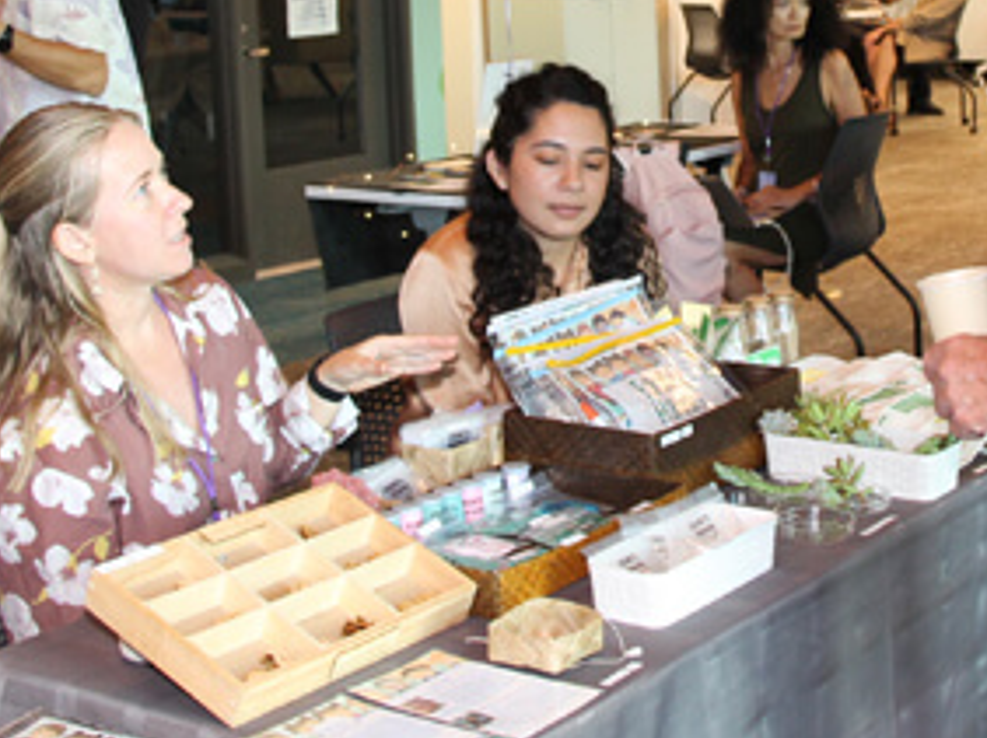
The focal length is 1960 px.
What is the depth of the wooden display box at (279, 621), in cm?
197.0
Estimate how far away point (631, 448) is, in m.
2.365
